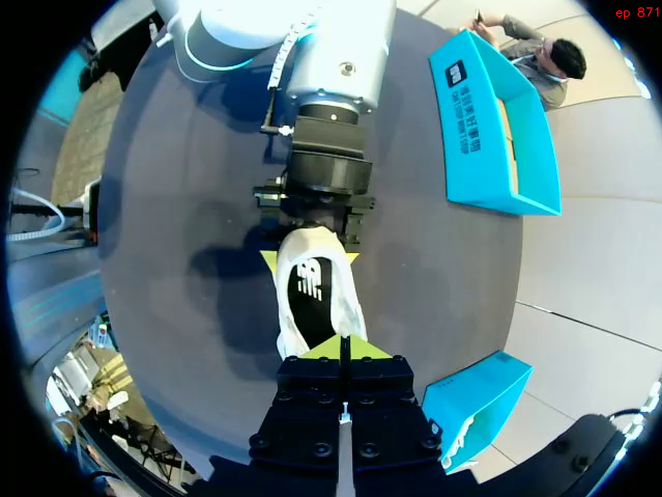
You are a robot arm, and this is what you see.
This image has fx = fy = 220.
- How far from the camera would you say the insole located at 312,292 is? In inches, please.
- About 10.7 inches
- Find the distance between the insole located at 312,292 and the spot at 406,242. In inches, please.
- About 6.9 inches
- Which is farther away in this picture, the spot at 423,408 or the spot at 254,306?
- The spot at 423,408
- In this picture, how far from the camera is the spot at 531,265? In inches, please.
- About 21.5 inches
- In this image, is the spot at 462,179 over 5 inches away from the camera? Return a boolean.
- True
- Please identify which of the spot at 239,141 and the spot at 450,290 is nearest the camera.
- The spot at 239,141
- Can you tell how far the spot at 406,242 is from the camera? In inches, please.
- About 13.5 inches
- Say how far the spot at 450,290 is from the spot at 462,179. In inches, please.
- About 8.3 inches
